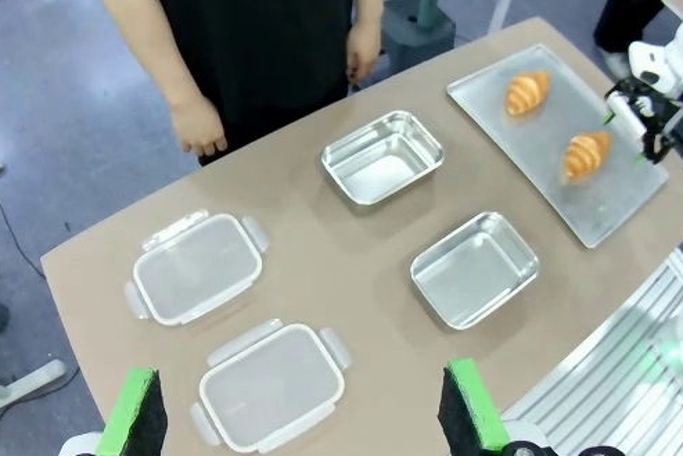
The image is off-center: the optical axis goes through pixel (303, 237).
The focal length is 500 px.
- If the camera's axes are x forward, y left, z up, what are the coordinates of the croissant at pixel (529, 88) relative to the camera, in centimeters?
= [87.3, -43.7, 28.8]
